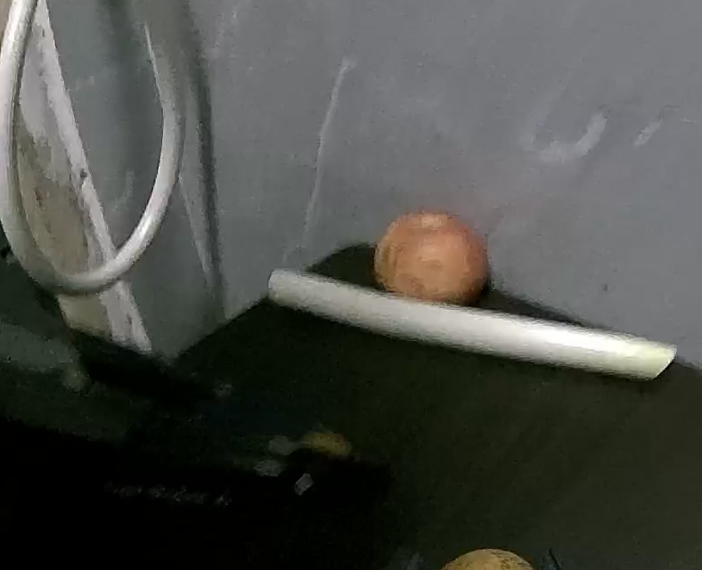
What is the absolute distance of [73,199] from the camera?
587mm

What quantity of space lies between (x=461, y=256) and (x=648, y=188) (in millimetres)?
117

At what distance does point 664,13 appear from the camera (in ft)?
0.886

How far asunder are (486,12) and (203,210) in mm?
386

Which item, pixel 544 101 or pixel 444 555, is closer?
pixel 444 555

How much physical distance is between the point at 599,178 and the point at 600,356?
0.097 metres

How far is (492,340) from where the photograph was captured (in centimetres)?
35.3

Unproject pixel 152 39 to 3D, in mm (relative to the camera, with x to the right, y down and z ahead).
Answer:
(-178, -216, 539)

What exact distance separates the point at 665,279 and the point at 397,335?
0.156m

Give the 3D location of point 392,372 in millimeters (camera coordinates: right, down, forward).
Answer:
(23, 48, 366)

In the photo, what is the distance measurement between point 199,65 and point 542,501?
1.473 ft

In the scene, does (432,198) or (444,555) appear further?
(432,198)

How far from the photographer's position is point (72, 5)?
20.19 inches

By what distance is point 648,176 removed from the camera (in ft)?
1.038

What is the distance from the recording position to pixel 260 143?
535 mm

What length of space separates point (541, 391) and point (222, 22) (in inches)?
14.70

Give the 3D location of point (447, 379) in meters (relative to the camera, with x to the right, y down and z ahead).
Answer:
(0.052, 0.051, 0.354)

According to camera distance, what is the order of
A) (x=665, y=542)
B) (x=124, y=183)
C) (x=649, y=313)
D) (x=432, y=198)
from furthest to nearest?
(x=124, y=183) > (x=432, y=198) > (x=649, y=313) > (x=665, y=542)

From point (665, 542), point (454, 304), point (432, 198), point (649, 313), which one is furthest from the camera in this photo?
point (432, 198)

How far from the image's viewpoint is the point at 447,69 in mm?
377

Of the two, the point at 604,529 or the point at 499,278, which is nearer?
the point at 604,529

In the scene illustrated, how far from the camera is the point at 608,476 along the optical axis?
0.282 metres

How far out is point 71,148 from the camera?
0.567 metres
